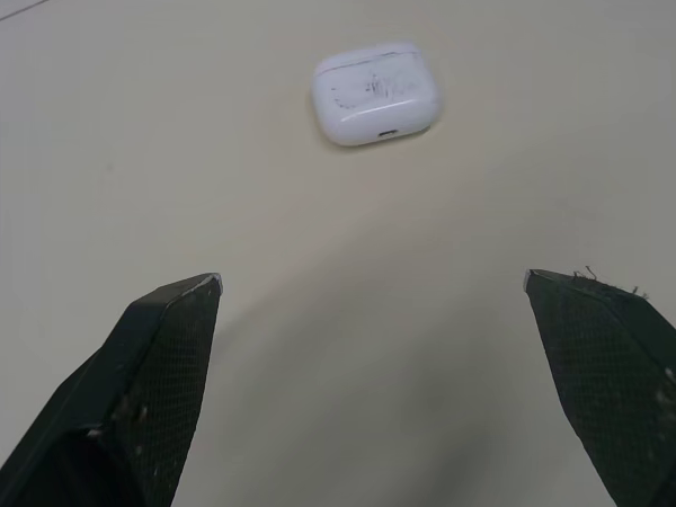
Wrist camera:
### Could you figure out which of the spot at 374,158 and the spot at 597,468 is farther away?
spot at 374,158

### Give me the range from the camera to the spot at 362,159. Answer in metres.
0.181

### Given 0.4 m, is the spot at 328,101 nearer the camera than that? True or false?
True

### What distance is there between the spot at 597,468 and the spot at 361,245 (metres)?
0.103

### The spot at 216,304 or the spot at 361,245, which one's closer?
spot at 216,304

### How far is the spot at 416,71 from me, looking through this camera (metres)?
0.177

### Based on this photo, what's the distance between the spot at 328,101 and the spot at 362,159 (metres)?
0.026

